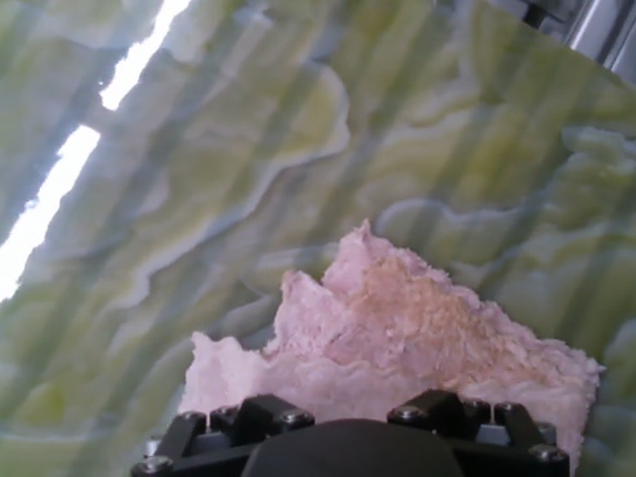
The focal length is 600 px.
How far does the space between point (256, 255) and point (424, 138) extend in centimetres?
9.3

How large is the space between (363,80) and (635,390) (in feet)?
0.617

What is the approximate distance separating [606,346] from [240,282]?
0.551 ft

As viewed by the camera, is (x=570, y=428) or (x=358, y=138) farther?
(x=358, y=138)

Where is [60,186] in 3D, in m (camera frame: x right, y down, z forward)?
(-0.112, -0.023, 0.270)

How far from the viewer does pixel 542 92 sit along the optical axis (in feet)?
0.900

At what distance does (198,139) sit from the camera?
0.272m

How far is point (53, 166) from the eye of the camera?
10.67 inches

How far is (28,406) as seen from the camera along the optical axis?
0.264m

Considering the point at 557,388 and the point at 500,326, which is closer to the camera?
the point at 557,388

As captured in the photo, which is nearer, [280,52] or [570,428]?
[570,428]

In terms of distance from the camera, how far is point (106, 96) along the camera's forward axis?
273 mm

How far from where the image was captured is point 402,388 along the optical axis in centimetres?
21.5

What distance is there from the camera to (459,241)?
0.885 ft

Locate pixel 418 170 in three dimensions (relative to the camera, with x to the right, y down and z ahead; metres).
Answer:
(0.046, -0.031, 0.272)

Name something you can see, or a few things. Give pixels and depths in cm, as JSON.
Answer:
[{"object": "cloth", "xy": [396, 337], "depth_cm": 22.3}]

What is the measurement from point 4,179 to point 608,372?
28.1cm

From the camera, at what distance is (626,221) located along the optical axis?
0.885 ft
